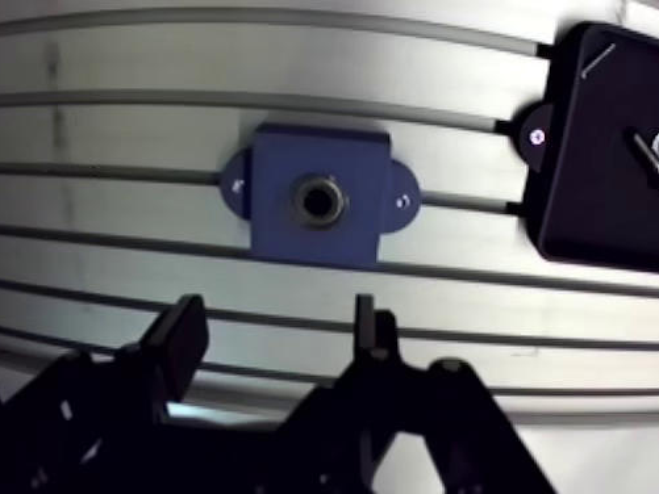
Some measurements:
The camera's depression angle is 63°.
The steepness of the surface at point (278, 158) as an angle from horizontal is 2°.
